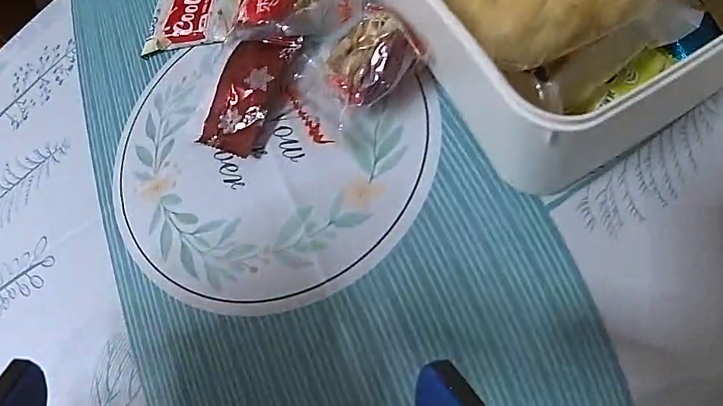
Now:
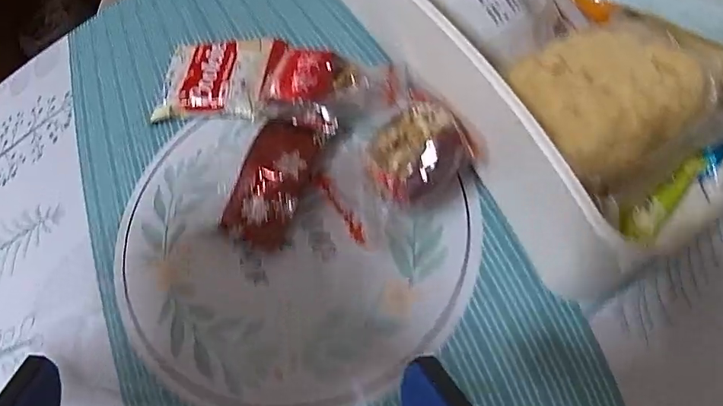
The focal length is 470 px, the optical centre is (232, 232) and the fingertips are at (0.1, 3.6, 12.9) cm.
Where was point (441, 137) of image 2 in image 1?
[388, 42]
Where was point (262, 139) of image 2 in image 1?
[234, 59]
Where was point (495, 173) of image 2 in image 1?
[446, 72]
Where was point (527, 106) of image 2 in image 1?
[448, 1]
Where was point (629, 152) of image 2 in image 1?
[555, 38]
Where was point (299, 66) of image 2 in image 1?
out of view
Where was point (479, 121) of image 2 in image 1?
[419, 24]
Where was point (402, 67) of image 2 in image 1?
out of view
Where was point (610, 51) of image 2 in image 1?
out of view
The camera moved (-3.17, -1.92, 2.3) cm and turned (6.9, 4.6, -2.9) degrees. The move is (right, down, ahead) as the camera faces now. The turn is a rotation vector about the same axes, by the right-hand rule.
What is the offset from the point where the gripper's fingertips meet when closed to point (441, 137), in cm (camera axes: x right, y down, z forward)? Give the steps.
Match in image 1: (388, 42)
Lens distortion: large, but it mostly cancels out here
Without the rotation = (388, 42) rotated by (-6.9, -4.6, 2.9) degrees = (349, 115)
Parallax in x = 349 − 441 = -92 px
Pixels from centre = 349 − 232 = 117 px
Depth = (focal length × move right − pixels from centre × move ahead) ÷ parallax = (470 × (-3.17) − 117 × 2.3) ÷ (-92) = (-1489.9 − 269.1) ÷ (-92) = -1759 ÷ (-92) = 19.1 cm
Right of the camera ≈ 9.2 cm
Down from the camera ≈ -4.3 cm
Offset = (right, down, depth) − fingertips = (9.2, -4.3, 19.1) − (0.1, 3.6, 12.9) = (9.1, -7.9, 6.2) cm
If I closed now, would that point be between the fingertips? no
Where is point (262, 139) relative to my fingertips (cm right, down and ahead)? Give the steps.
Match in image 1: (234, 59)
Lens distortion: small
Without the rotation = (234, 59) rotated by (-6.9, -4.6, 2.9) degrees = (204, 120)
Parallax in x = 204 − 262 = -58 px
Pixels from centre = 204 − 232 = -28 px
Depth = (focal length × move right − pixels from centre × move ahead) ÷ parallax = (470 × (-3.17) − (-28) × 2.3) ÷ (-58) = (-1489.9 − (-64.4)) ÷ (-58) = -1425.5 ÷ (-58) = 24.6 cm
Right of the camera = (x − centre x) × depth ÷ focal length = (262 − 232) × 24.6 ÷ 470 = 1.6 cm
Down from the camera = (y − centre y) × depth ÷ focal length = (139 − 232) × 24.6 ÷ 470 = -4.9 cm
Offset = (right, down, depth) − fingertips = (1.6, -4.9, 24.6) − (0.1, 3.6, 12.9) = (1.5, -8.5, 11.7) cm
If I closed now, would that point be between the fingertips? no
